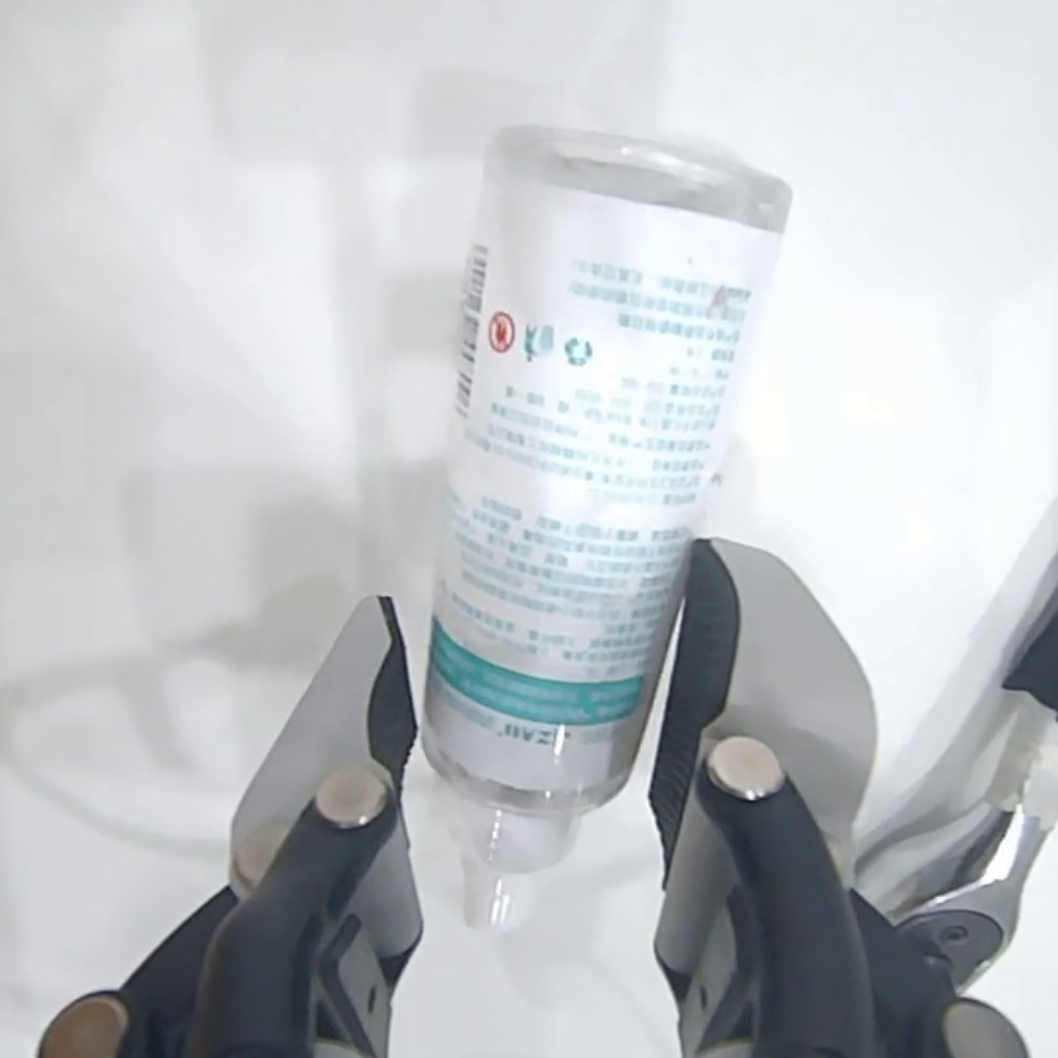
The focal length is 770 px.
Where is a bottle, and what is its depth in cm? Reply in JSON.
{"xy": [622, 264], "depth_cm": 8.2}
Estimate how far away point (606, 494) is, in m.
0.094
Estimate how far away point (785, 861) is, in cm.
7.7
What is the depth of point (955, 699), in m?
0.158
